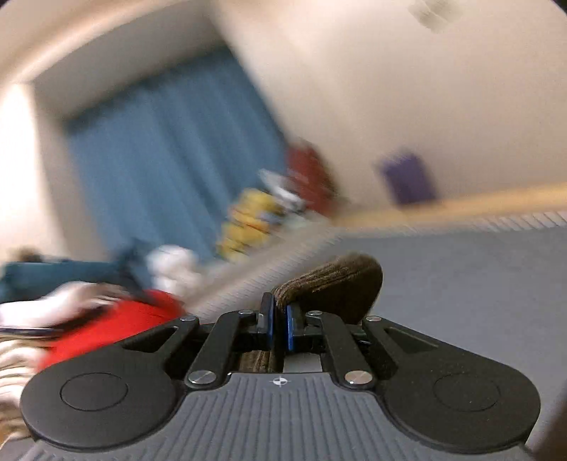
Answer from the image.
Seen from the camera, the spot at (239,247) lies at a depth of 5 ft.
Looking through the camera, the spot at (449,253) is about 2 ft away.
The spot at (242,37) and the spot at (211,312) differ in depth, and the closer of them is the spot at (211,312).
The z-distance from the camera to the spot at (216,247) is 7 ft.
